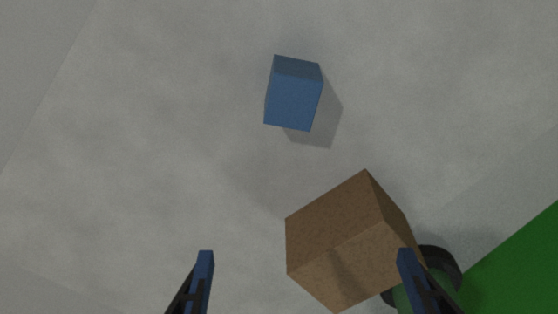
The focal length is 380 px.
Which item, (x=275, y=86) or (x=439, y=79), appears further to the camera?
(x=439, y=79)

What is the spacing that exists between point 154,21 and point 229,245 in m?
0.234

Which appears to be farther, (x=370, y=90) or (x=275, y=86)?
(x=370, y=90)

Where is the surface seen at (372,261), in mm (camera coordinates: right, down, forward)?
(78, 86, 312)

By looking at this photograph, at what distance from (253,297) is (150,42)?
12.16 inches

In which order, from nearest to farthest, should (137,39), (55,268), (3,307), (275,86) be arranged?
(275,86), (137,39), (55,268), (3,307)

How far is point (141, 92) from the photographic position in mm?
308

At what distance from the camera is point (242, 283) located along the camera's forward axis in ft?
1.423

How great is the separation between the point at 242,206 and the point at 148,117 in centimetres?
12.3

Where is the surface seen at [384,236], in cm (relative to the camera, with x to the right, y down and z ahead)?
(8.3, 6.3, 29.7)

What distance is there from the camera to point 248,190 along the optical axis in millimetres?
363

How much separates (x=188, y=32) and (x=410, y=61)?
0.565 ft

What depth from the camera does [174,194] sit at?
1.197ft

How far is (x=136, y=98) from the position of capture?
1.021 feet

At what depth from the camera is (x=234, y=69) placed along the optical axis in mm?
298

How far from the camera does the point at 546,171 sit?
353mm

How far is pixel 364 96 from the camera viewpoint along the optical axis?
31.1cm
